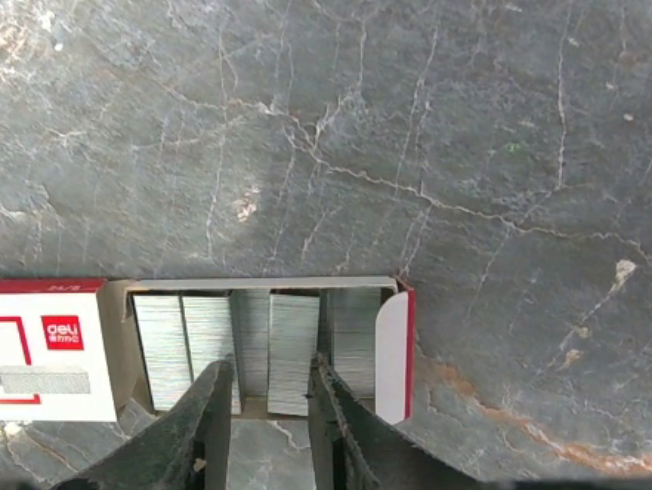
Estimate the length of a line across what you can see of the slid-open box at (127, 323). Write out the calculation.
Actual size ≈ 3.5 cm
Edges: (127, 280), (127, 403)
Size in the image = 403 - 280 = 123 px
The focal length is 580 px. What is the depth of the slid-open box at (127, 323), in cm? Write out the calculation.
Distance = focal length * actual size / size in the image = 580 * 3.5 / 123 = 16.5 cm
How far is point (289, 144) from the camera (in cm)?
13.3
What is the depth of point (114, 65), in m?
0.130
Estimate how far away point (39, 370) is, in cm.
15.4
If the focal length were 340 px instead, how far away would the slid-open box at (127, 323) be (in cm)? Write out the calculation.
Distance = focal length * actual size / size in the image = 340 * 3.5 / 123 = 9.7 cm
